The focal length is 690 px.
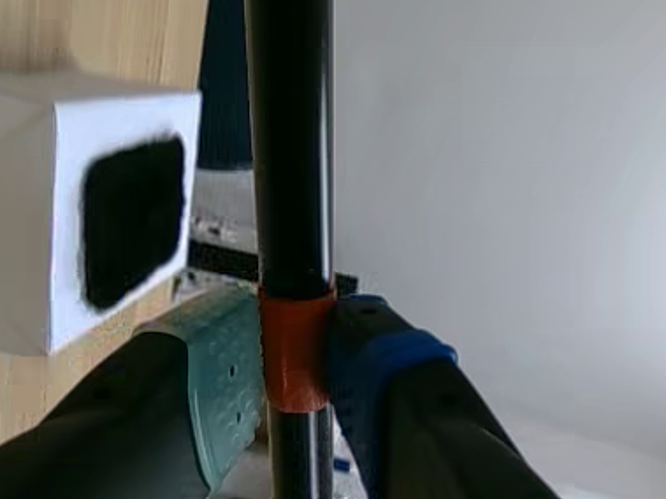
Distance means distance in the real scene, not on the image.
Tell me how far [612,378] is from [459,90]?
1.249 metres

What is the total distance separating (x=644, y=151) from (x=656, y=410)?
1224 millimetres

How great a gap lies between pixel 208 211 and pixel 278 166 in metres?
1.805

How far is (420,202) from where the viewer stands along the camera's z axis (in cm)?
177.2

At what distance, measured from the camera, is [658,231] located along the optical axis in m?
1.641

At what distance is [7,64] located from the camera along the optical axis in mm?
362

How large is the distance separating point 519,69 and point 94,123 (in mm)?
1218

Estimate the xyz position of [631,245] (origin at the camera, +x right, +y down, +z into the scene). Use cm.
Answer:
(75.2, -1.1, 170.2)

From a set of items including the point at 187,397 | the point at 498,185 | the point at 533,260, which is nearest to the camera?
the point at 187,397

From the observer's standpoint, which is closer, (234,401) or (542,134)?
(234,401)

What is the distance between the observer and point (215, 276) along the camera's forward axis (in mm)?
1922

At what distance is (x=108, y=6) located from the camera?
0.440 meters

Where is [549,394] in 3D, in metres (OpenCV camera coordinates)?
(0.768, 0.515, 2.385)

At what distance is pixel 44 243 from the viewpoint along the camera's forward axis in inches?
11.56

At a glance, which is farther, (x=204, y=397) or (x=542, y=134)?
(x=542, y=134)

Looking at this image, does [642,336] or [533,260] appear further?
[642,336]

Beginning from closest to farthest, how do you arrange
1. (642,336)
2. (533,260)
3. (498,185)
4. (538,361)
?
(498,185)
(533,260)
(642,336)
(538,361)

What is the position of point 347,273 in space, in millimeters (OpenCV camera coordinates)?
(44, 74, 2095)

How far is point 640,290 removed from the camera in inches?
72.03

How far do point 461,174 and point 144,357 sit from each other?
1.607 m

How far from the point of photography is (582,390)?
231.1cm

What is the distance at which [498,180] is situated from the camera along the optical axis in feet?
5.359

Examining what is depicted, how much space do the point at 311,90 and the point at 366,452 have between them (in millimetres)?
51
